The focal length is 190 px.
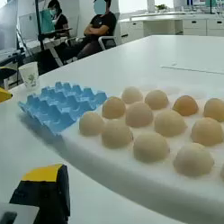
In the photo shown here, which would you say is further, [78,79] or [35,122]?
[78,79]

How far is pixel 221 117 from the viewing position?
22.9 centimetres

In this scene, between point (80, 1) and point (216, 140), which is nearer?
point (216, 140)

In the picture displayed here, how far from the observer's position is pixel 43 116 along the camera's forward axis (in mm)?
371

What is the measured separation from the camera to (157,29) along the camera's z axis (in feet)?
11.38

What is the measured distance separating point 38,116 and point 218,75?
462mm

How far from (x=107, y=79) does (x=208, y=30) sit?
251.2 cm

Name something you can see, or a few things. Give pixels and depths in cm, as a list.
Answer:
- blue egg tray (60, 102): 41.5 cm
- white tray (152, 184): 19.2 cm
- flat strip (208, 71): 48.6 cm

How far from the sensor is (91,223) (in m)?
0.19

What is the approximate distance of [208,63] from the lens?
0.54m

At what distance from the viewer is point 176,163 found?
18.8 centimetres

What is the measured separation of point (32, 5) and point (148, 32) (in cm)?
334.8

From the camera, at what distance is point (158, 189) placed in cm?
18.9

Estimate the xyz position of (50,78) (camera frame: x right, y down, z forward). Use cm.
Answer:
(-24.7, -11.8, 72.1)

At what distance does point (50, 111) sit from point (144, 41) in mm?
845

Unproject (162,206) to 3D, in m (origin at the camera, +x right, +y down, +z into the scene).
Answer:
(0.047, 0.106, 0.187)

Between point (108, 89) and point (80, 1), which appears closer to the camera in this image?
point (108, 89)

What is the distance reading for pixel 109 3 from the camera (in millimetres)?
2367
